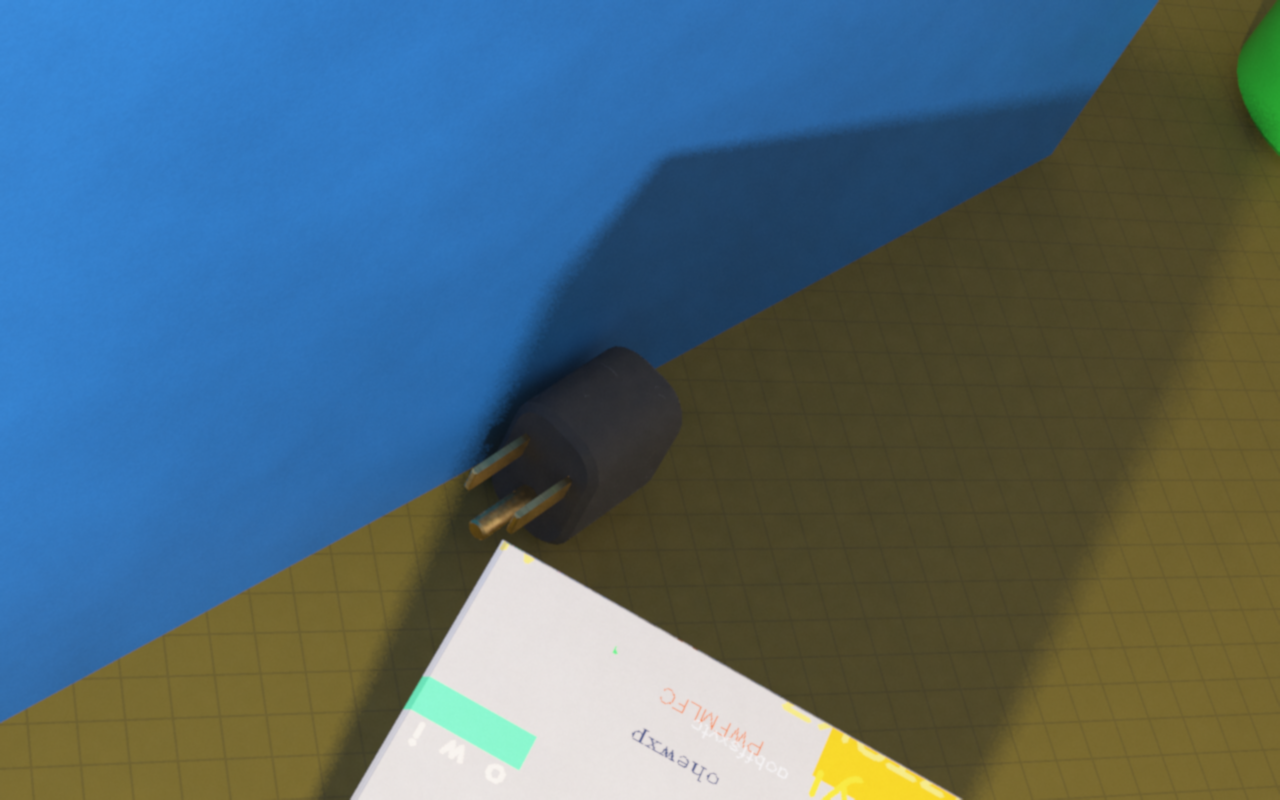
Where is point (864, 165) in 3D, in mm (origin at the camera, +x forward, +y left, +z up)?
(543, -50, 53)

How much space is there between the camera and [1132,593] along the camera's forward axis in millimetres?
563

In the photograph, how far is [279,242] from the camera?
0.38m

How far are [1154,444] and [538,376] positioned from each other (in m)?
0.17

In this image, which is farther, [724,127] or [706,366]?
[706,366]

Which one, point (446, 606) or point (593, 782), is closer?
point (593, 782)

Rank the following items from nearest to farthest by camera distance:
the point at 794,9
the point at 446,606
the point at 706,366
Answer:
1. the point at 794,9
2. the point at 446,606
3. the point at 706,366

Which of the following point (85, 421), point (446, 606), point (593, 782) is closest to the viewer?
point (593, 782)

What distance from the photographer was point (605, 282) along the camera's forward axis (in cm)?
48.8

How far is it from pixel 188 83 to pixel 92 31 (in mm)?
26

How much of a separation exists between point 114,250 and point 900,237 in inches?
11.82

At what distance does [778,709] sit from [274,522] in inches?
6.79

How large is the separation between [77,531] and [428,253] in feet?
0.25

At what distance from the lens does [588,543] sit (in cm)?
52.0

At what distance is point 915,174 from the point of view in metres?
0.57

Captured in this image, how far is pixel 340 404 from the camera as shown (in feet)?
1.46

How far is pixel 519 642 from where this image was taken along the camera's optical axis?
0.31 metres

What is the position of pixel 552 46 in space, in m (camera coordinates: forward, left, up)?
(0.386, 0.014, 0.057)

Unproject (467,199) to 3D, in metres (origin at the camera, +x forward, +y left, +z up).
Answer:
(0.410, 0.029, 0.034)

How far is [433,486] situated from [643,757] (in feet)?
0.69

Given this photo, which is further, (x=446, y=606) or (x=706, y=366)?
(x=706, y=366)

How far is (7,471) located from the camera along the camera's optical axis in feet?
1.22

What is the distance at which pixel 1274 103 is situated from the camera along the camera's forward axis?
0.67m
